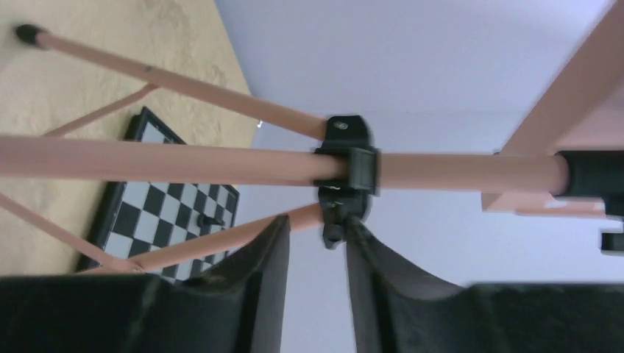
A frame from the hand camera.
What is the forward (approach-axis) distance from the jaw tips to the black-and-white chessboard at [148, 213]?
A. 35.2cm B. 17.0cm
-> B
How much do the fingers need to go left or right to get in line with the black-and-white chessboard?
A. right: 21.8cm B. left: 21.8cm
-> B
